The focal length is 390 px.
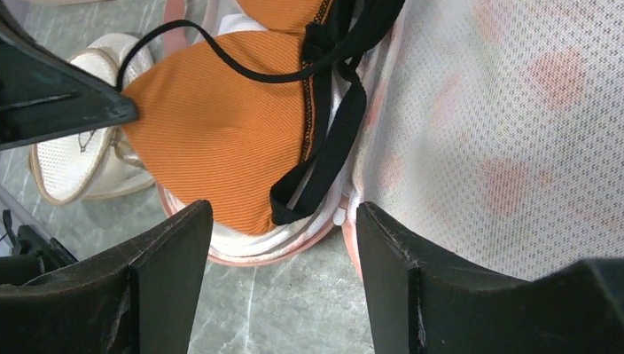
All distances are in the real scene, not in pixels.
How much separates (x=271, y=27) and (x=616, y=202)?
0.194 m

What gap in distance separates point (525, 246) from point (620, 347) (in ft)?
0.427

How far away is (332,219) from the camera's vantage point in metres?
0.226

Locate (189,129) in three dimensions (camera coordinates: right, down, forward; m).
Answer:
(-0.083, -0.033, 0.257)

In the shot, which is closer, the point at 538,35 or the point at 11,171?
the point at 538,35

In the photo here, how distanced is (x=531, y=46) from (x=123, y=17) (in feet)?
1.344

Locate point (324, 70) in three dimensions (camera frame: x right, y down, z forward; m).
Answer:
(0.007, -0.059, 0.211)

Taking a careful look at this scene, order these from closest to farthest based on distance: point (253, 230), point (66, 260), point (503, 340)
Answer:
point (503, 340) → point (253, 230) → point (66, 260)

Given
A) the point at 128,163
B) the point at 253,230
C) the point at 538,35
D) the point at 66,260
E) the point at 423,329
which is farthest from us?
the point at 66,260

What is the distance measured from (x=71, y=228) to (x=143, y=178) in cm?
17.2

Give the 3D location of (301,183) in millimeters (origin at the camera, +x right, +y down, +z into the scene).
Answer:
(-6, 3, 218)

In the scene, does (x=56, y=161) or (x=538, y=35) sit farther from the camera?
(x=56, y=161)

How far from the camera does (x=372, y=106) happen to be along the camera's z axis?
21.1 centimetres

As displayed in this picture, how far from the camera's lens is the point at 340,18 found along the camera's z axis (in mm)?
210

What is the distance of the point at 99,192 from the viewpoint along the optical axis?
362 mm

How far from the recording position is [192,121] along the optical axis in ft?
0.843

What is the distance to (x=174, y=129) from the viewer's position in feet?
0.843

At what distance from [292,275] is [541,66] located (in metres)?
0.186

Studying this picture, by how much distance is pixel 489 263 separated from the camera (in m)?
0.161

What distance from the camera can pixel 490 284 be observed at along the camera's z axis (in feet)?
0.218

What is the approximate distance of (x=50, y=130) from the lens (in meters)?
0.232

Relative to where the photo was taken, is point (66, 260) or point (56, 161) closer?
point (56, 161)

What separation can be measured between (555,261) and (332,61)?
134mm
